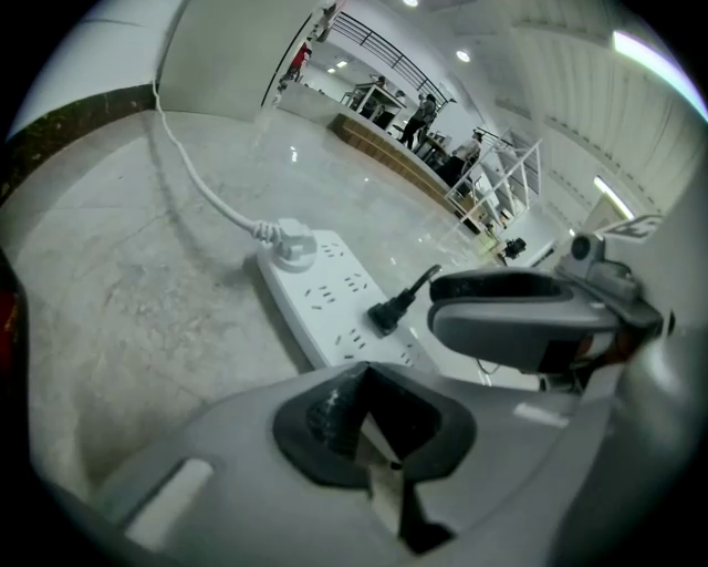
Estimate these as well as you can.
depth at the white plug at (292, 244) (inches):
5
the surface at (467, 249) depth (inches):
36
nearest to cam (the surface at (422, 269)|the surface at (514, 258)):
surface at (422, 269)
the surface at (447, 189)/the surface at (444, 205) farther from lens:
surface at (447, 189)
